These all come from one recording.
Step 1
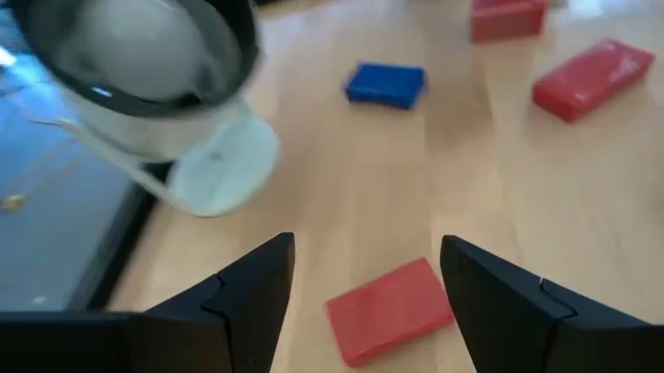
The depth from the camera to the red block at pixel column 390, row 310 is 6.8 in.
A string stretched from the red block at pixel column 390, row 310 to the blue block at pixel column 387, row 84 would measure 7.1 in.
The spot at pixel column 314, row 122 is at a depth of 11.8 in.
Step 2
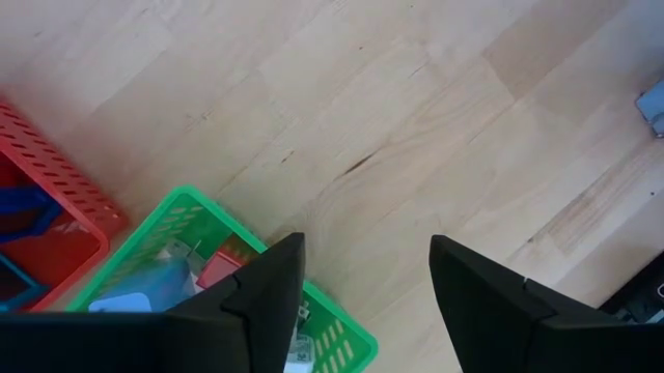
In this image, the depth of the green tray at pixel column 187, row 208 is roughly 8.0 in.
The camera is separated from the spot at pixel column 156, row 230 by 7.4 in.
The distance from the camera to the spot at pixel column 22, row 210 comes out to 7.5 in.
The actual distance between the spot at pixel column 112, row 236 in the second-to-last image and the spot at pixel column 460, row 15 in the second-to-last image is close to 14.7 in.
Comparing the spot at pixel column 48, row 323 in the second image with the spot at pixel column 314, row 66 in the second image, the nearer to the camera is the spot at pixel column 48, row 323 in the second image.
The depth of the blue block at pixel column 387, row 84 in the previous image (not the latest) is 10.8 in.
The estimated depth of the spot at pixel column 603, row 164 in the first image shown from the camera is 7.7 in.
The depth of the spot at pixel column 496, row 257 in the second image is 10.5 in.
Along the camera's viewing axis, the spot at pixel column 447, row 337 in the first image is 6.8 in out.
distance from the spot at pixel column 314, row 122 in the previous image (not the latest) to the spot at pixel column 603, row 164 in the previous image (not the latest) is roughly 8.3 in
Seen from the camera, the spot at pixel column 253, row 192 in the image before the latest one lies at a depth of 10.7 in.
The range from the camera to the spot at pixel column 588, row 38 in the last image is 10.1 in.
